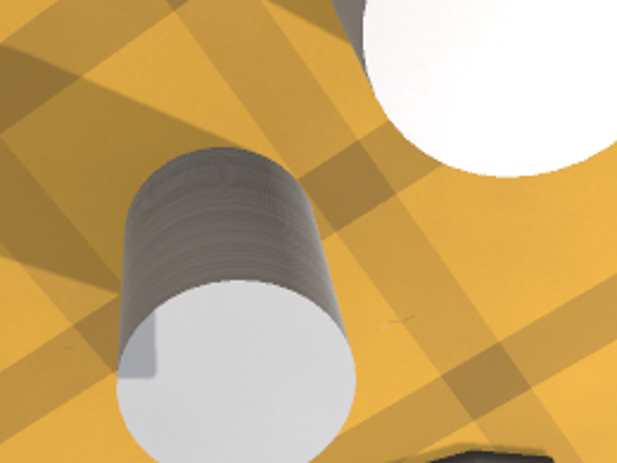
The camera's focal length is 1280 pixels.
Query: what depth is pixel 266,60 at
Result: Pixel 266,60 sits about 204 mm away.
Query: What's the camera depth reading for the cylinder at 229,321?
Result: It's roughly 169 mm from the lens.
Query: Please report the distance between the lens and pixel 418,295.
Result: Looks like 225 mm.
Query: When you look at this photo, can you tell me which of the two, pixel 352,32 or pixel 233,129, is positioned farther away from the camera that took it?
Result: Probably pixel 233,129.
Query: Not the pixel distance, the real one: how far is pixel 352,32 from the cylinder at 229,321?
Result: They're about 42 mm apart.
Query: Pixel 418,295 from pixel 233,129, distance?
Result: It comes to 45 mm.
